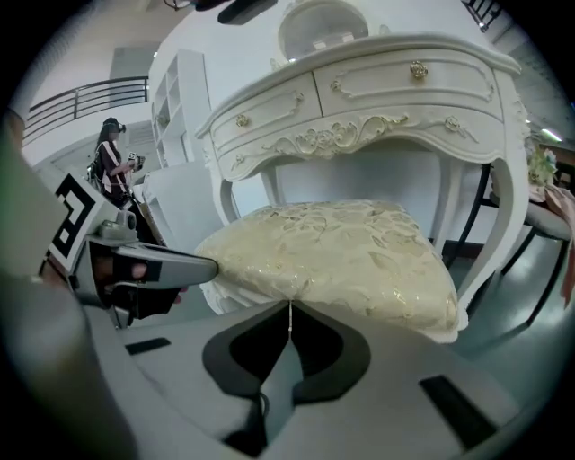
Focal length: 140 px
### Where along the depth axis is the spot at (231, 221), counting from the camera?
22.6 inches

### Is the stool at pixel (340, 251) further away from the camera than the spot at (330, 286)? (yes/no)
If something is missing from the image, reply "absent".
yes

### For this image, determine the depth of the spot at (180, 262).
4.1 inches

